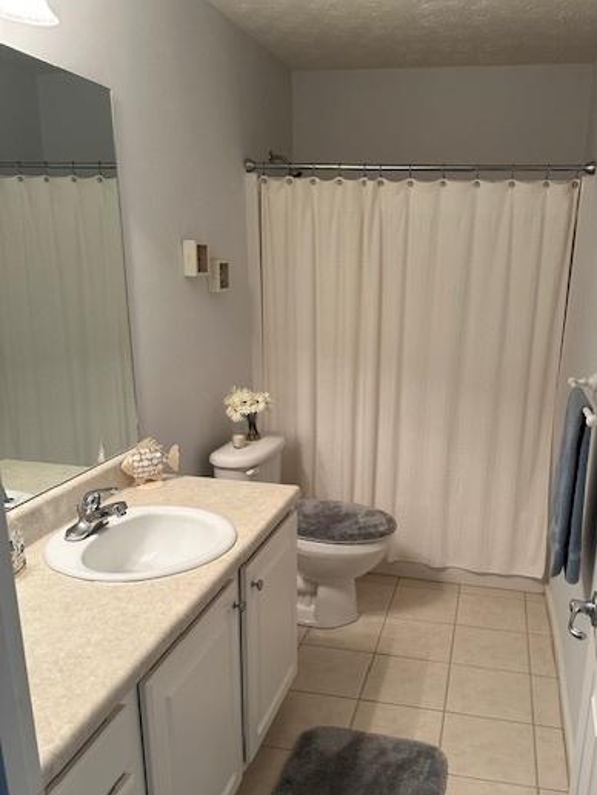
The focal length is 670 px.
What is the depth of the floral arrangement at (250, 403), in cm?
280.7
